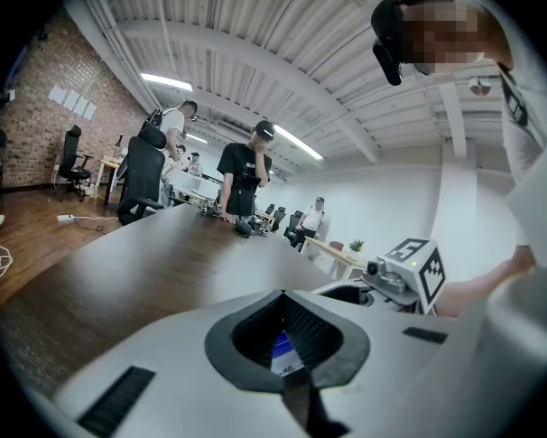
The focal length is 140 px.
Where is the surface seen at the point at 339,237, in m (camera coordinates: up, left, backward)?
(-0.378, -1.397, -2.678)

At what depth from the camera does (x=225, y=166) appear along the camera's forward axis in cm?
94.0

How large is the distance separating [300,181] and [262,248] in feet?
13.97

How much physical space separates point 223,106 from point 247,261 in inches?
141.25

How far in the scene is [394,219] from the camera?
69.98 inches

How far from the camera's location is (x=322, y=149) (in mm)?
3246

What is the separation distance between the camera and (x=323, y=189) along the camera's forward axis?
3471 millimetres

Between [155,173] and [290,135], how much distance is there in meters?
2.21

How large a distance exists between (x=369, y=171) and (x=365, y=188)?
390mm

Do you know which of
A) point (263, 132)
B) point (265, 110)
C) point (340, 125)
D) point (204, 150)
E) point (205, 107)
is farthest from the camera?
point (204, 150)

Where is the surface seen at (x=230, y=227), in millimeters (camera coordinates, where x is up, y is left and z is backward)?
(-48, 258, -803)

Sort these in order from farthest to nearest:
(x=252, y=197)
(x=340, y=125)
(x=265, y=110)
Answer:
1. (x=265, y=110)
2. (x=340, y=125)
3. (x=252, y=197)

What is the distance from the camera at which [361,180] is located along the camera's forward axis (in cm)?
251.9

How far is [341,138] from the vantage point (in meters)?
2.51

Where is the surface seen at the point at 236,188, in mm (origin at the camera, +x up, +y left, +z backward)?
(237, 288, -1024)

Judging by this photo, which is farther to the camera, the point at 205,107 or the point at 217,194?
the point at 205,107

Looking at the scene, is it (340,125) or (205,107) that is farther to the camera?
(205,107)

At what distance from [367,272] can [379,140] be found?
3.05 meters

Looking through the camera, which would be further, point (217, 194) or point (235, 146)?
point (217, 194)

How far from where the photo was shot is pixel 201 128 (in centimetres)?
384.8

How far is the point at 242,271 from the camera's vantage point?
0.37 metres

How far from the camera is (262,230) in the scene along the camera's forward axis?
3.173 feet

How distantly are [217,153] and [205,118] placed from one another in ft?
5.28
